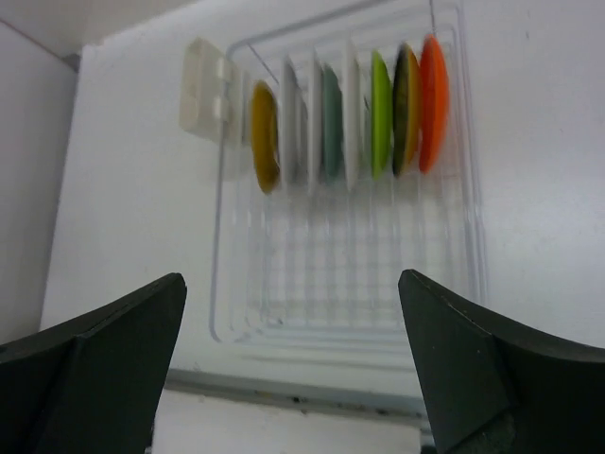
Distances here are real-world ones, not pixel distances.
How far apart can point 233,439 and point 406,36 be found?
62.0 centimetres

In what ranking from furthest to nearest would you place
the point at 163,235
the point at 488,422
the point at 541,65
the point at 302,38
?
1. the point at 163,235
2. the point at 302,38
3. the point at 541,65
4. the point at 488,422

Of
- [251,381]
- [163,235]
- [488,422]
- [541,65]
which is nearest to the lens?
[488,422]

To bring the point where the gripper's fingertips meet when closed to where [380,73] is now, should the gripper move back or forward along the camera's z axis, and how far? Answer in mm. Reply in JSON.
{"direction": "forward", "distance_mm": 229}

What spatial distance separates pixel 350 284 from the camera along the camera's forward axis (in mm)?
498

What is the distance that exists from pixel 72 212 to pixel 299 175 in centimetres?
56.0

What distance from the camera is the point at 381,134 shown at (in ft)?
1.248

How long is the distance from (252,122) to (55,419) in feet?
1.385

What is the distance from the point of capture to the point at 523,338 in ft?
0.255

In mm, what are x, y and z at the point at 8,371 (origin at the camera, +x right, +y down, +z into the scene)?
(-49, 24, 62)

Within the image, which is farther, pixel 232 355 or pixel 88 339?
pixel 232 355

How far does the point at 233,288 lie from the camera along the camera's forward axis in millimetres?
571

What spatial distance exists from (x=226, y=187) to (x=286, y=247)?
6.04 inches

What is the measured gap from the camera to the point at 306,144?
17.56 inches

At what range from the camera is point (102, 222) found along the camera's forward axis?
719 millimetres

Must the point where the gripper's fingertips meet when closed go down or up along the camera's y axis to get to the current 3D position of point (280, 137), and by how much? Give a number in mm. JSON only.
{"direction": "up", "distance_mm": 127}

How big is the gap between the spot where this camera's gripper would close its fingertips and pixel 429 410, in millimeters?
67

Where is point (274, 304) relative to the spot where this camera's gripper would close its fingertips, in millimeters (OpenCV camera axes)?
(-38, 88, 389)

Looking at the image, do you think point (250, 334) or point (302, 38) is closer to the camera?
point (250, 334)

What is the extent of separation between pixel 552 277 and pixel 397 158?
21.4 centimetres

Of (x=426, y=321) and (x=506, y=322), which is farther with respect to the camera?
(x=426, y=321)

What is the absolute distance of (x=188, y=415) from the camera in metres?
0.558

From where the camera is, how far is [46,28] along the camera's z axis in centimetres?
83.1

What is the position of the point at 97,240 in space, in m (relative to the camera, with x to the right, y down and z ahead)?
(-0.399, 0.021, 0.716)

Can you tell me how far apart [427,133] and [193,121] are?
0.920 feet

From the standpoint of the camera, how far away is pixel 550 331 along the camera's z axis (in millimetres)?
397

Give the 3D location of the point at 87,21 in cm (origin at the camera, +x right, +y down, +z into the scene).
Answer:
(-47.0, -45.1, 79.9)
